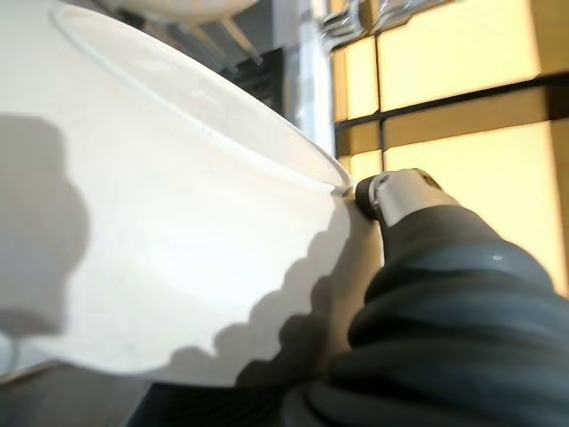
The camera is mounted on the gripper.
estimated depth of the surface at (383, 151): 36.4 cm
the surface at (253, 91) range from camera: 27.5 cm
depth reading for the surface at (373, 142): 36.9 cm
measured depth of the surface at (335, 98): 34.9 cm
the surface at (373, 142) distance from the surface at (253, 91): 18.3 cm
